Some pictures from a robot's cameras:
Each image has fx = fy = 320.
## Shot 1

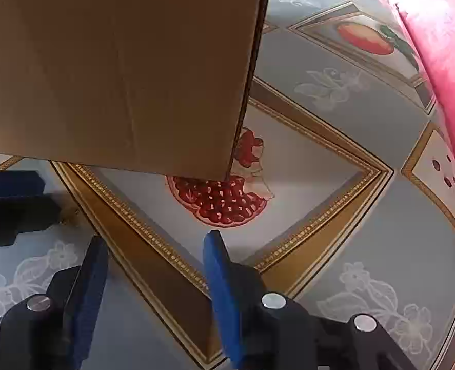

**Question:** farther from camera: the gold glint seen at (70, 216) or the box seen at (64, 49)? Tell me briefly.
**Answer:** The gold glint, I'd say.

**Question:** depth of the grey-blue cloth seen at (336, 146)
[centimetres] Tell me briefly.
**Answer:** Roughly 16.5 cm.

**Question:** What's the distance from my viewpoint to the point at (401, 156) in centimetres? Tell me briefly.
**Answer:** About 16.3 cm from the camera.

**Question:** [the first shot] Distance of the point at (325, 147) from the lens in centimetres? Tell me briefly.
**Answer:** 16.4 cm or so.

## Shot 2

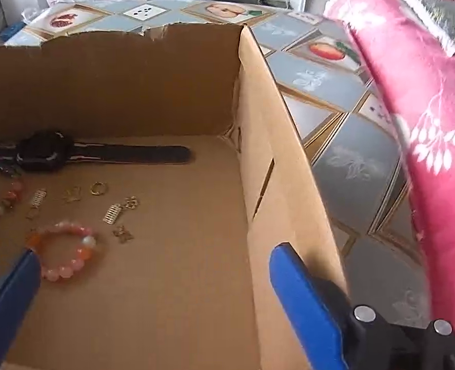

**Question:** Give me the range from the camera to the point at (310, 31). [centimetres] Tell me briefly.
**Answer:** Roughly 47.1 cm from the viewpoint.

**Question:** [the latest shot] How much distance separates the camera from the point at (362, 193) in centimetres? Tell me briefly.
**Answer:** Roughly 25.8 cm from the viewpoint.

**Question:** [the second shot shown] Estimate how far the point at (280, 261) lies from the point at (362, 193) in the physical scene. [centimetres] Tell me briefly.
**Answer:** 17.8 cm or so.

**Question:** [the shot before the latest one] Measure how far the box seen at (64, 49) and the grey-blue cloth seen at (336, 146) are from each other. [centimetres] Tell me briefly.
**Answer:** 14.0 cm

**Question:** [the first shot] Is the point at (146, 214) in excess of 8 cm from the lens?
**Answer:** Yep.

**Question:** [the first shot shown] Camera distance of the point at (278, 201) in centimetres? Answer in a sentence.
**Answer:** It's roughly 14.4 cm from the lens.

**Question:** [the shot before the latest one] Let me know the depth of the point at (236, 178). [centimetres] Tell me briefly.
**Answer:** Roughly 14.8 cm.

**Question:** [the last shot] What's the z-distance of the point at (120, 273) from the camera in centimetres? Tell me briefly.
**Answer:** About 20.1 cm.

